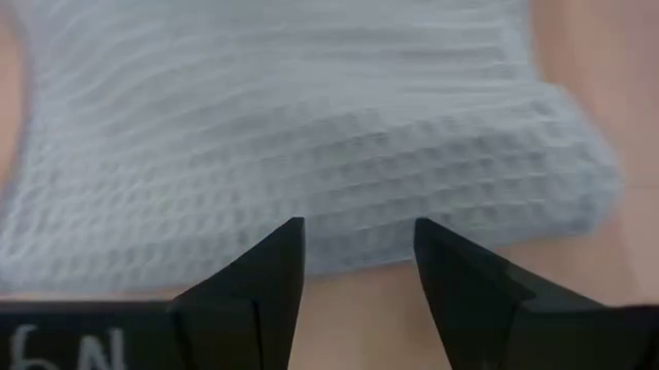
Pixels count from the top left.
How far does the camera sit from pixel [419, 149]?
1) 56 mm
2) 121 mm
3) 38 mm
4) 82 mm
2
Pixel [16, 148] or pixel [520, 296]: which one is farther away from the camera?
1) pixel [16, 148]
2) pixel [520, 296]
1
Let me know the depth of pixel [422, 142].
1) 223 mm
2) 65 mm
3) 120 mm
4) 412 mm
3
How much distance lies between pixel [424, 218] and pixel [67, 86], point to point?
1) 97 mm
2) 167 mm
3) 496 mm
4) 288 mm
2
